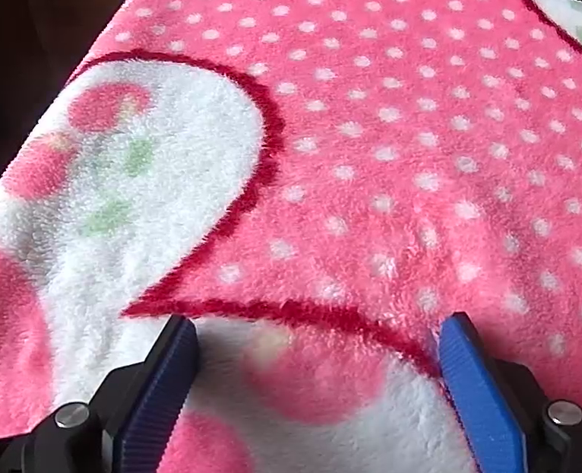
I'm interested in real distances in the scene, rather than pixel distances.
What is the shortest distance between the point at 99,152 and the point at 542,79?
0.614 feet

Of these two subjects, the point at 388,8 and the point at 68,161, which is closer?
the point at 68,161

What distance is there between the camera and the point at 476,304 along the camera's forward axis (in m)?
0.126

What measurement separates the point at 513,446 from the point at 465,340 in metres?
0.036

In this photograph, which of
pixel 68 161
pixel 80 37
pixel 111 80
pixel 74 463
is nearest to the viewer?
pixel 74 463

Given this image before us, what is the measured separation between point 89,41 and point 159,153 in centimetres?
121.3

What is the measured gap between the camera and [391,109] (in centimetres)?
16.9

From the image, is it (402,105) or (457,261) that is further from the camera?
(402,105)

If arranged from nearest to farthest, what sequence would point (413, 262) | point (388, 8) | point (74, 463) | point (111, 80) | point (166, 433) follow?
1. point (74, 463)
2. point (166, 433)
3. point (413, 262)
4. point (111, 80)
5. point (388, 8)

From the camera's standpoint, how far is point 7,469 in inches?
2.65

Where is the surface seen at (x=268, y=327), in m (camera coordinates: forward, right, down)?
(0.126, -0.006, 0.025)

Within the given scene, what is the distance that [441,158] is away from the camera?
15.6 centimetres

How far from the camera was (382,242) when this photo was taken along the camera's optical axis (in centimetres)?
13.9

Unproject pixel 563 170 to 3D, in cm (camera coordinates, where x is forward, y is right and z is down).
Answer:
(15.2, 10.1, -2.3)

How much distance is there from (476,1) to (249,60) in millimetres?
121

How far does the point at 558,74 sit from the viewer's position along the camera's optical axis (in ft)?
0.591

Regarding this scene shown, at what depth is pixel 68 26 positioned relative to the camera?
46.80 inches

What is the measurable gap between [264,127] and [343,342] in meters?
0.084

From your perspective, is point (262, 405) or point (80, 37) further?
point (80, 37)

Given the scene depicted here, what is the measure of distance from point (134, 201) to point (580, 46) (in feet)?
0.716

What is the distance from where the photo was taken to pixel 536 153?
156 millimetres

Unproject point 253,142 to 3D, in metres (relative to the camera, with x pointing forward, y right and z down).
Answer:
(0.163, -0.013, -0.033)

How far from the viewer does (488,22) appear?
0.645ft
